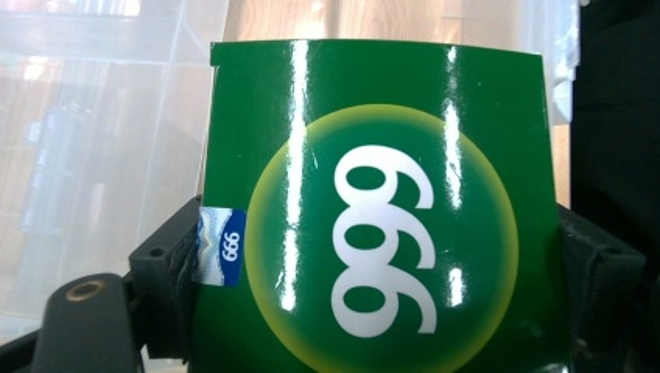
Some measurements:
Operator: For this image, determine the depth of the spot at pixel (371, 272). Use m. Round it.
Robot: about 0.07 meters
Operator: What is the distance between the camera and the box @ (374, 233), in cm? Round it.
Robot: about 7 centimeters
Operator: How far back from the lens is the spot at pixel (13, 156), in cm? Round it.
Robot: about 24 centimeters
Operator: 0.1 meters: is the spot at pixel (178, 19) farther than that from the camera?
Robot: yes
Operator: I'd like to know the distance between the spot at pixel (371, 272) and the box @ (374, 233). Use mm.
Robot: about 8 millimeters
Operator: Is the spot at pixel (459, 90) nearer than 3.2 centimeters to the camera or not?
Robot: no
